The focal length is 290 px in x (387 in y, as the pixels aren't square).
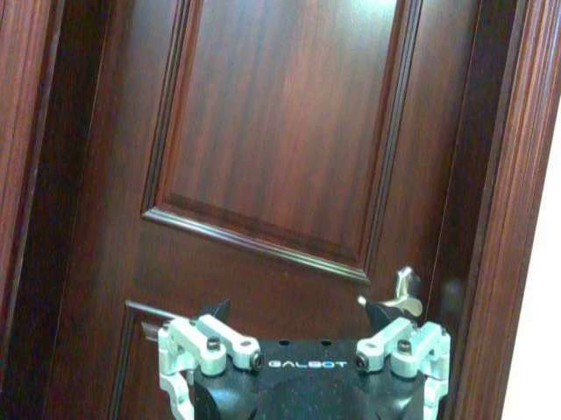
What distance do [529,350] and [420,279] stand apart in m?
0.16

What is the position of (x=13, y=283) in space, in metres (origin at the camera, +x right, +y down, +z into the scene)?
(-0.381, 0.077, 0.400)

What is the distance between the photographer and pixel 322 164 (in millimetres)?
518

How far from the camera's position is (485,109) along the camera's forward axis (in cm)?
47.4

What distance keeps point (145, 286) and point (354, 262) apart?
380 millimetres

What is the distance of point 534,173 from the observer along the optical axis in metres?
0.43

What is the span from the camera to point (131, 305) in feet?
1.68

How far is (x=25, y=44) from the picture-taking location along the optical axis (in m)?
0.40

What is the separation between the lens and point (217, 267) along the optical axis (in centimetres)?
51.4

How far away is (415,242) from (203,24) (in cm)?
48.8

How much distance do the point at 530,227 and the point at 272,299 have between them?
418 mm

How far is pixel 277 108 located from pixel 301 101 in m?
0.04

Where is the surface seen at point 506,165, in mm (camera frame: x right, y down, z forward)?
(340, -53, 435)

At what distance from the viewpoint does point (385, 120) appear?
20.43 inches

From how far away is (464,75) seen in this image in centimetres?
52.5

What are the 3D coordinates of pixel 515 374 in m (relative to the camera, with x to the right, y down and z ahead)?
(0.349, 0.185, 0.427)

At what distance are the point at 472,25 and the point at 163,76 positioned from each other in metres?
0.57

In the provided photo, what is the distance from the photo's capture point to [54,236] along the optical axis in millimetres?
461
